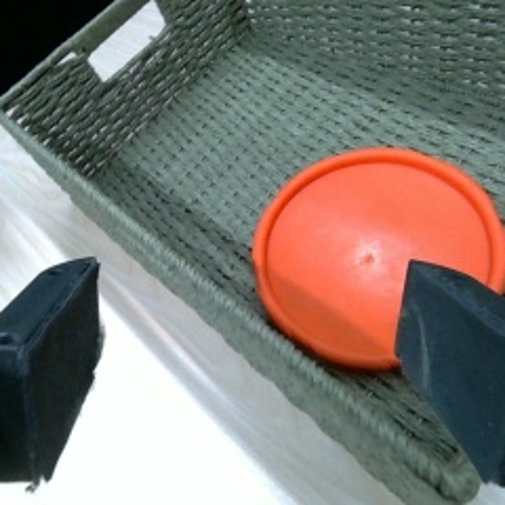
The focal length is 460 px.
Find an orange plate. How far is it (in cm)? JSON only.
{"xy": [381, 207], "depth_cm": 29.3}
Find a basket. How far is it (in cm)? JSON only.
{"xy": [270, 85], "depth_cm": 42.2}
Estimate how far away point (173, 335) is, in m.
0.332
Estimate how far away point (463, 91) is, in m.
0.340
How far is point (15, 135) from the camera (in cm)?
33.9
